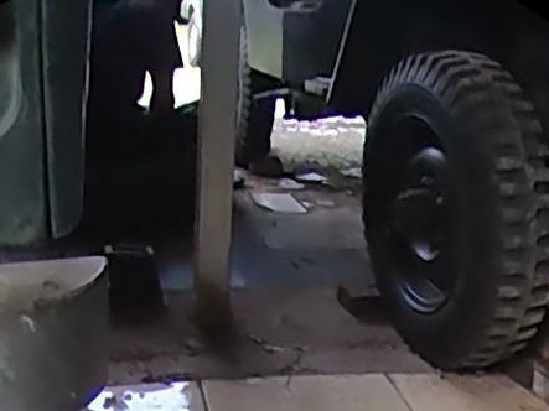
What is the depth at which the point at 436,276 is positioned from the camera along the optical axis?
1662mm

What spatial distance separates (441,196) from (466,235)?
12.3 centimetres

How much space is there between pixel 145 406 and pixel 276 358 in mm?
368

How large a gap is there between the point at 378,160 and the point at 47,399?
1367mm

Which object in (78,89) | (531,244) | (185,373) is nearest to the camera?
(78,89)

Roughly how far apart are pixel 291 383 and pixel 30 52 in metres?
1.205

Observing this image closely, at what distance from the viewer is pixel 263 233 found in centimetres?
233.9

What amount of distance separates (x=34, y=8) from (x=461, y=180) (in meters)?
1.129

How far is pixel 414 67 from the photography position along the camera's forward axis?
5.160ft

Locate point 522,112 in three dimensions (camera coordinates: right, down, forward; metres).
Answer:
(0.449, -0.169, 1.397)

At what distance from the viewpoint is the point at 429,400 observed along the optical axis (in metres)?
1.622

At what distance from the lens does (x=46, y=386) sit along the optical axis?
550 mm

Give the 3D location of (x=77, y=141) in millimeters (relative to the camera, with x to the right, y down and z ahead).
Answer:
(-160, -52, 627)

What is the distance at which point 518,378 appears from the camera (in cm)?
168.0

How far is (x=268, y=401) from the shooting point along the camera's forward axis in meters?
1.539

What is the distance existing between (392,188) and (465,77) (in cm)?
41.6

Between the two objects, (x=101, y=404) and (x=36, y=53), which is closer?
(x=36, y=53)

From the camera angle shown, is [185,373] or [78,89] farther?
[185,373]

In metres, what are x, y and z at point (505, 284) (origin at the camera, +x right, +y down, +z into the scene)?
(0.422, 0.144, 1.412)

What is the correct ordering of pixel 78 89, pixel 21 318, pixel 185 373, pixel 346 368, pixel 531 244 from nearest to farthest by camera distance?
pixel 21 318, pixel 78 89, pixel 531 244, pixel 185 373, pixel 346 368

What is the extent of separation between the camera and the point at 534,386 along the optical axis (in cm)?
165.7

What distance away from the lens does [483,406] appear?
5.294ft

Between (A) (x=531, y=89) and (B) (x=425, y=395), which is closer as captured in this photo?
(B) (x=425, y=395)
